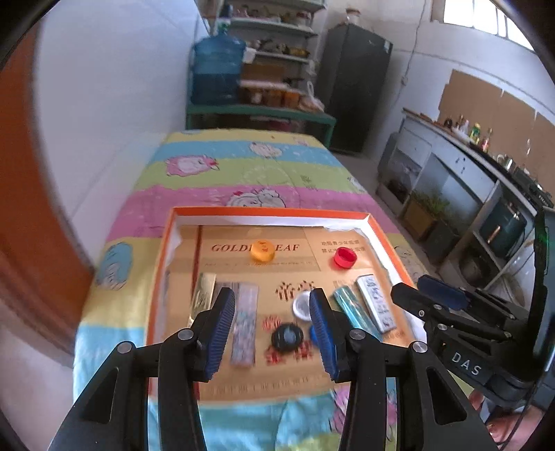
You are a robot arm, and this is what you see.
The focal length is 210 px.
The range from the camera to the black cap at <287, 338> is 18 centimetres.
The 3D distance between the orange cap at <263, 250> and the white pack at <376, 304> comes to 15 centimetres.
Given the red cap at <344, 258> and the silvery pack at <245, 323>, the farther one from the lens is the red cap.
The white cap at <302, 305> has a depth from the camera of 21 centimetres.
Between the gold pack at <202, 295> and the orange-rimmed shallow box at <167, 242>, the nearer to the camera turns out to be the gold pack.
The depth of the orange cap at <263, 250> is 25 centimetres.
